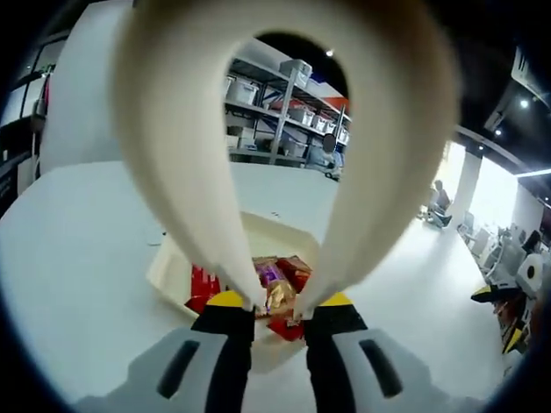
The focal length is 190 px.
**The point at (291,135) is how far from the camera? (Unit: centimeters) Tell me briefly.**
The depth of the point at (291,135) is 316cm.

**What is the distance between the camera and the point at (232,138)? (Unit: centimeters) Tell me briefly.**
The point at (232,138) is at a depth of 225cm.

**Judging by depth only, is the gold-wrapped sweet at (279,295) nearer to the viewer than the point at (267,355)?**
Nope

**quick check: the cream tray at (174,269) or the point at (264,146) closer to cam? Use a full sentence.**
Comparing how far the cream tray at (174,269) and the point at (264,146) are from the camera, the nearer is the cream tray at (174,269).

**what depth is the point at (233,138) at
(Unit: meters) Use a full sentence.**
The range from the camera to the point at (233,138) is 2.27m.

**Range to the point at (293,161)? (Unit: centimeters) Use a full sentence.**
Relative to the camera, the point at (293,161) sits at a depth of 273cm.

